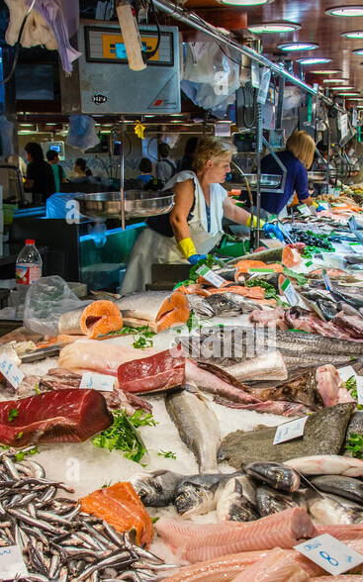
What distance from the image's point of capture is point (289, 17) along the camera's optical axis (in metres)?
8.46

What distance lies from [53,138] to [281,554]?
20427 mm

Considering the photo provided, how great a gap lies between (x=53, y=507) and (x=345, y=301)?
3710mm

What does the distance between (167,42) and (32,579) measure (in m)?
5.25

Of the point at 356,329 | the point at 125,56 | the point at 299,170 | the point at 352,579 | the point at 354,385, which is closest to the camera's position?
the point at 352,579

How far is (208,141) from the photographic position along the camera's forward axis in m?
7.56

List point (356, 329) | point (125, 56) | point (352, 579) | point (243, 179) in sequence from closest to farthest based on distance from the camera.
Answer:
point (352, 579)
point (356, 329)
point (125, 56)
point (243, 179)

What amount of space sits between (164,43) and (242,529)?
16.5 ft

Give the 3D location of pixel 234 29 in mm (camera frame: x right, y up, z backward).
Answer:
(609, 2877, -9375)

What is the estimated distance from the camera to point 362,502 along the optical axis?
2.77 metres

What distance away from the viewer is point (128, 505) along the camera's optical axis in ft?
8.91

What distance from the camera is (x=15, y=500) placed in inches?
108

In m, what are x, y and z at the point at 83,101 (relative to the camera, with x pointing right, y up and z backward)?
(-0.77, 1.48, -6.69)

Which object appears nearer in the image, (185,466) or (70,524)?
(70,524)

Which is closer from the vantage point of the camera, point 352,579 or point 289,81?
point 352,579

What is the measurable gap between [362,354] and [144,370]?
1.41 m

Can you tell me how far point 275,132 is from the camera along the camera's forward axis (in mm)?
11795

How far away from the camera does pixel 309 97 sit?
47.4 ft

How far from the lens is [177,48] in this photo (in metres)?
6.80

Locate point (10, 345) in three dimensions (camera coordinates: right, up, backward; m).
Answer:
(-0.94, -0.31, -4.50)

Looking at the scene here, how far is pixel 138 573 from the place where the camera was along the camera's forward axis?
237 cm

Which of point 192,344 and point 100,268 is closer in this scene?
point 192,344

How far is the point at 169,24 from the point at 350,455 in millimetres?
5587
